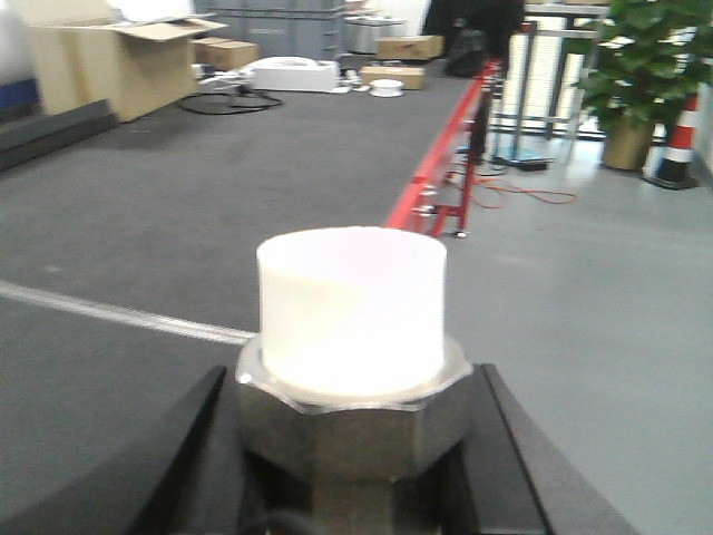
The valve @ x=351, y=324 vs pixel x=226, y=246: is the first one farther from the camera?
No.
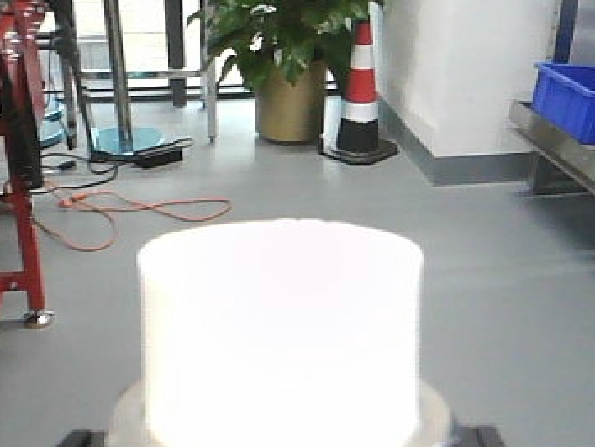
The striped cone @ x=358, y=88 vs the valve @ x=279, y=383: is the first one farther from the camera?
Yes.
